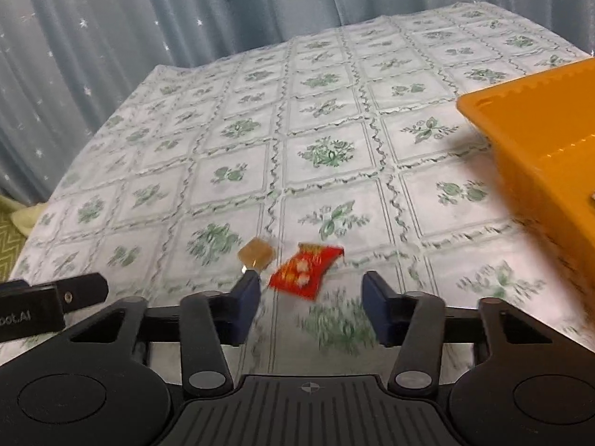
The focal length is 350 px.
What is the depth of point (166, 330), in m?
0.080
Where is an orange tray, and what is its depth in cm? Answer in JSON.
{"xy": [541, 103], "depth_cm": 23.2}
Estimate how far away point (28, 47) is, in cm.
64.3
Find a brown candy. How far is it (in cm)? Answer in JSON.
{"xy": [255, 252], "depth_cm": 25.3}
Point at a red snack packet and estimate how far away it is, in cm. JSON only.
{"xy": [305, 272], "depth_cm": 22.5}
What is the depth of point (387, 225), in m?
0.250
